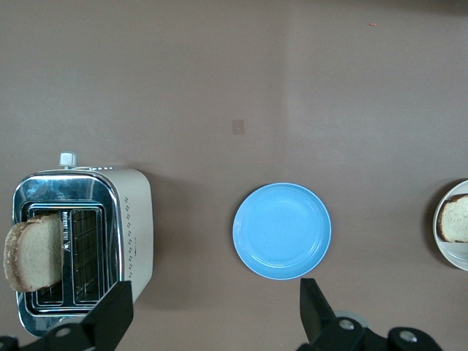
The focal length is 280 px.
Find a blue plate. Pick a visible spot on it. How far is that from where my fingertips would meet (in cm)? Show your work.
Where the fingertips would meet: at (218, 285), depth ≈ 16.4 cm
Blue plate: at (281, 229), depth ≈ 58.3 cm
Ahead = object depth - fingertip depth = 58.3 - 16.4 = 41.9 cm
Right of the fingertips ≈ 10.4 cm
Down from the fingertips ≈ 4.3 cm
Distance = sqrt(ahead^2 + right^2 + down^2) = sqrt(41.9^2 + 10.4^2 + 4.3^2) = 43.4 cm
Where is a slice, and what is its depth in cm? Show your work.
Pixel: (33, 243)
Edges: (33, 217), (33, 290)
Size in pixels = 290 - 217 = 73 px
Physical size ≈ 9.7 cm
Depth = focal length * physical size / size in pixels = 280 * 9.7 / 73 = 37.2 cm
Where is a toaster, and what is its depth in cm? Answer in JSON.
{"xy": [103, 206], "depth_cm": 39.6}
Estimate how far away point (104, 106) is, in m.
0.563
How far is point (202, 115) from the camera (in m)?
0.569
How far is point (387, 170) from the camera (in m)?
0.585
